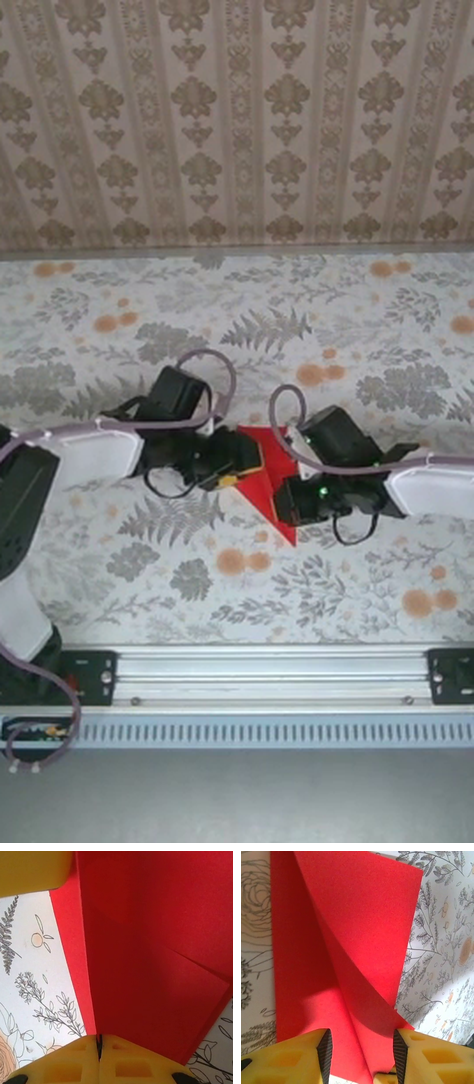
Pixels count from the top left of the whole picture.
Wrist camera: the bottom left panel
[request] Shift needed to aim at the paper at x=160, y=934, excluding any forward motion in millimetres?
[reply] 23 mm to the right; 42 mm up
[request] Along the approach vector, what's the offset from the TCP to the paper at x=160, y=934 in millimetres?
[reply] 15 mm
